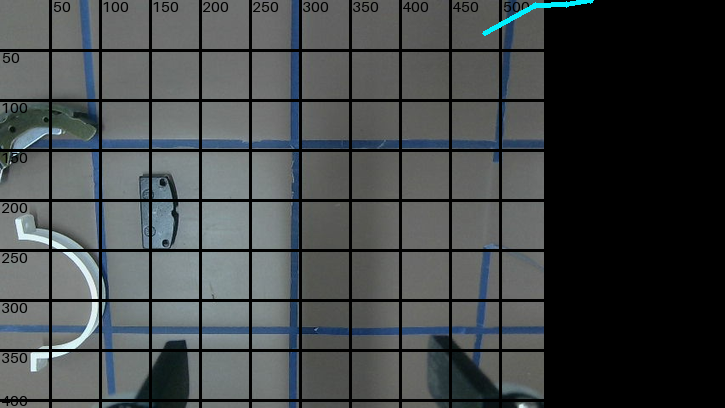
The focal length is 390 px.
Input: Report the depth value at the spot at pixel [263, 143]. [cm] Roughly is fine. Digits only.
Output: 47
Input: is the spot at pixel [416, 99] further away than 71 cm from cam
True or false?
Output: false
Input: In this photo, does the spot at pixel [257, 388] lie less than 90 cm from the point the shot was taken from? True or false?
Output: true
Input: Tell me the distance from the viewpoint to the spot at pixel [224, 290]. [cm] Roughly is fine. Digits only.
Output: 50
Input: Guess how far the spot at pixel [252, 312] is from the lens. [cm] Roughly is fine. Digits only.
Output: 51
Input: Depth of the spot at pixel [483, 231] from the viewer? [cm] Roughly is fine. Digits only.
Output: 49
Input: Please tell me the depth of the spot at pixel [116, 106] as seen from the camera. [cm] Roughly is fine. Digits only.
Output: 46
